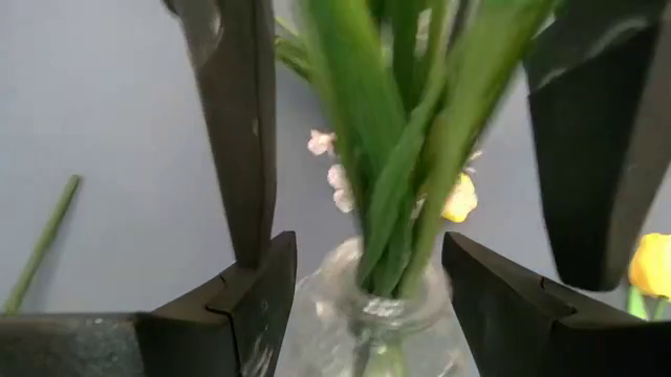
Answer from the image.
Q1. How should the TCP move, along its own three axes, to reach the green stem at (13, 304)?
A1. Left 20.0 centimetres, then down 7.4 centimetres, then forward 6.3 centimetres

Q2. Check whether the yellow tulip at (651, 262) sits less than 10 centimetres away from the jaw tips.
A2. No

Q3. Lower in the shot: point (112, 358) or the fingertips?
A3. Point (112, 358)

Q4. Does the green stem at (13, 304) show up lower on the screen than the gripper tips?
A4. Yes

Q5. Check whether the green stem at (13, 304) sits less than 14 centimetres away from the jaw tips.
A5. No

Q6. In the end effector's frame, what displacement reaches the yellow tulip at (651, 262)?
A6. Right 20.2 centimetres, then down 7.2 centimetres, then forward 10.4 centimetres

